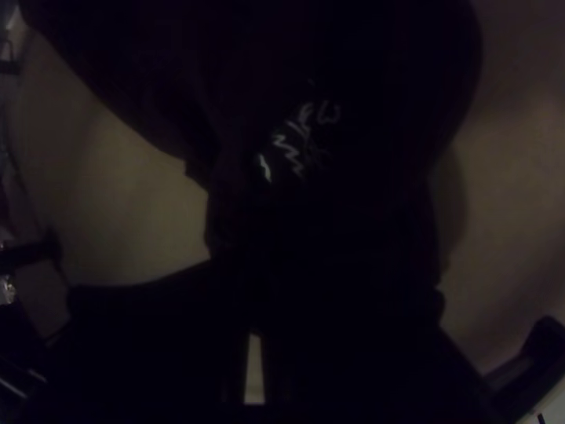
Comparing pixel (103, 140) and pixel (488, 209), the more distant object is pixel (103, 140).
Seen from the camera, pixel (136, 203) lies at a depth of 21 centimeters.
The scene depth at pixel (145, 166) is 20 centimeters.
Of the two, pixel (86, 251) and pixel (465, 196), the one nearest the camera is pixel (465, 196).
In camera coordinates, pixel (69, 249) has a depth of 26 centimeters.
